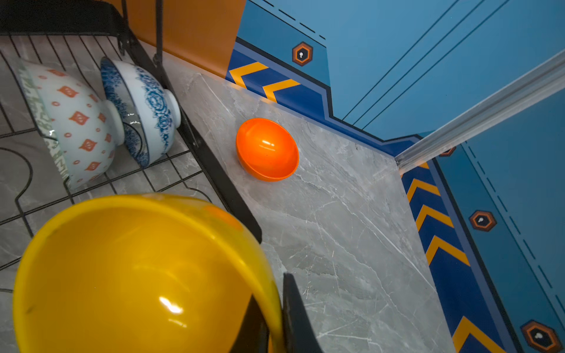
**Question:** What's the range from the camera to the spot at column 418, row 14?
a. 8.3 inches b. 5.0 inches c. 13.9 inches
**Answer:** c. 13.9 inches

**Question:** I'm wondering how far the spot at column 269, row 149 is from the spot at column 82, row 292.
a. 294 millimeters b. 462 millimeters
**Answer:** a. 294 millimeters

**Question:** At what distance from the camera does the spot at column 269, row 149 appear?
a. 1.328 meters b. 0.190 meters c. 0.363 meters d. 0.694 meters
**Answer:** c. 0.363 meters

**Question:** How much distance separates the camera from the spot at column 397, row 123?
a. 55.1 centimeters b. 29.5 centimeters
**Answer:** a. 55.1 centimeters

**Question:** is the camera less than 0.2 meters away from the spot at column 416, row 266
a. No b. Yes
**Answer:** a. No

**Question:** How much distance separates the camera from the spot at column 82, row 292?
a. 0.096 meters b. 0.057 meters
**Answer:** a. 0.096 meters

